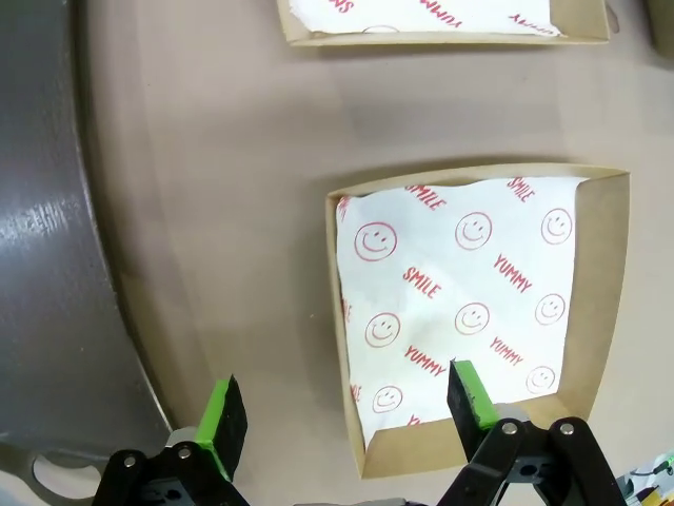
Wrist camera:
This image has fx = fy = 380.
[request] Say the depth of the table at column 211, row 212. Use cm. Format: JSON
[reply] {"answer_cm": 16.0}
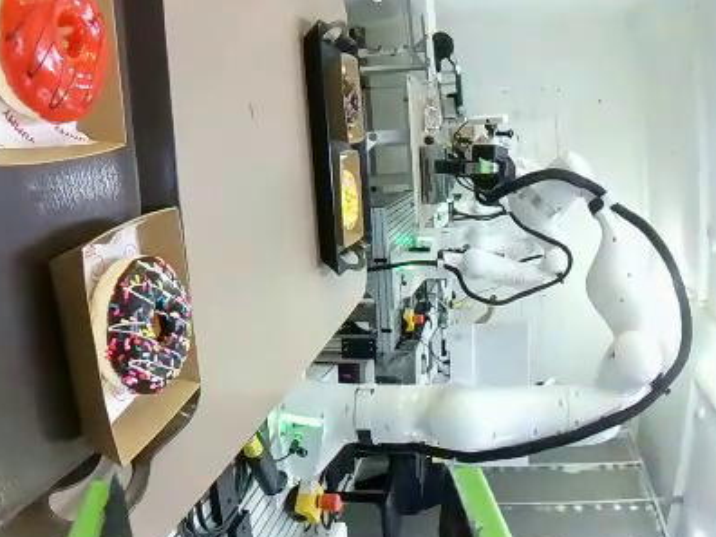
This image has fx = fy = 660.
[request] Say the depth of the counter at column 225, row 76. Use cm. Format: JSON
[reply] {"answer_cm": 64.2}
